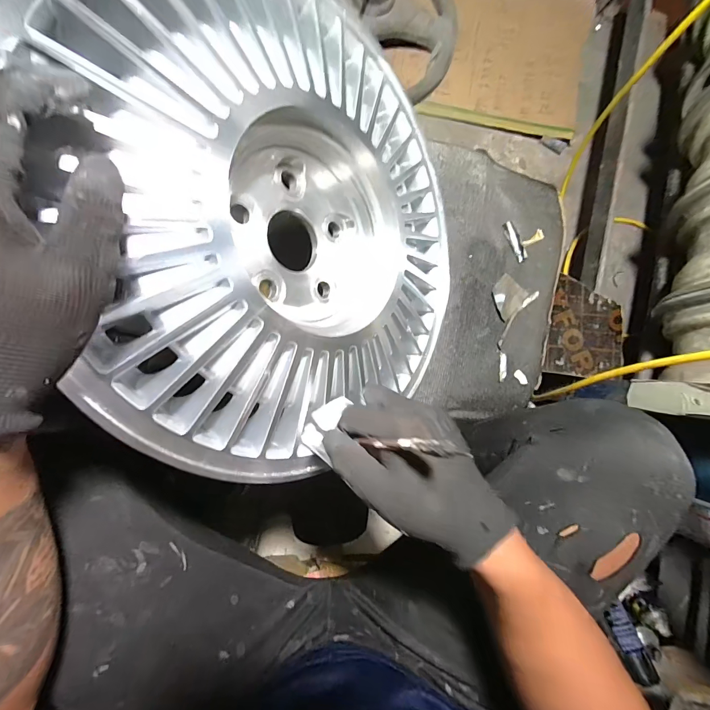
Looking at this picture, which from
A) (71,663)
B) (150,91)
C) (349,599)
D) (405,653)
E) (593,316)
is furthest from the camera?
(593,316)

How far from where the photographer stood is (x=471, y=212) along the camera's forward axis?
2.017ft

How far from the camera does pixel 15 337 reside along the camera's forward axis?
14.0cm

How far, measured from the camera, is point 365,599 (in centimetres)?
42.8

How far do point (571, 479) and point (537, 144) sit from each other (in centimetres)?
86.5

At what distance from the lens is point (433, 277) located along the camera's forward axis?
0.448 m

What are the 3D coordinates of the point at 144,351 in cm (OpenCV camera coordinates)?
(-13.1, -0.2, 21.5)

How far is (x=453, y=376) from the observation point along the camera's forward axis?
0.612m

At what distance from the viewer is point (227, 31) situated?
239 millimetres

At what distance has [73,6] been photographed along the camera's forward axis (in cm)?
18.6

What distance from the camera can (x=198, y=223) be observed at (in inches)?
8.74

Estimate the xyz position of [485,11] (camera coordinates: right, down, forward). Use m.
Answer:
(0.325, -0.857, 0.858)

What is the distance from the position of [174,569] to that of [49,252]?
29.8 centimetres

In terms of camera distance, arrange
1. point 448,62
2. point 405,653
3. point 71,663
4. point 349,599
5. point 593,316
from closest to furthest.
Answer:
point 71,663 < point 405,653 < point 349,599 < point 593,316 < point 448,62

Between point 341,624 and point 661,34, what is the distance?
1.420 metres

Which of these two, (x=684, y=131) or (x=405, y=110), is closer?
(x=405, y=110)

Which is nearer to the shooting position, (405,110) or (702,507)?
(405,110)

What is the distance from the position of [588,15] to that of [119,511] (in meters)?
1.406

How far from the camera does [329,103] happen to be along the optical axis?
29.4cm

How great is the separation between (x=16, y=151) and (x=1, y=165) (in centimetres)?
1.1

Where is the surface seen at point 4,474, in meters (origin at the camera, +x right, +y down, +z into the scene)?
(-0.168, 0.057, 0.165)

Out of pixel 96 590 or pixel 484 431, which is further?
pixel 484 431

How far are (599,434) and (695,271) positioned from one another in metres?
0.483
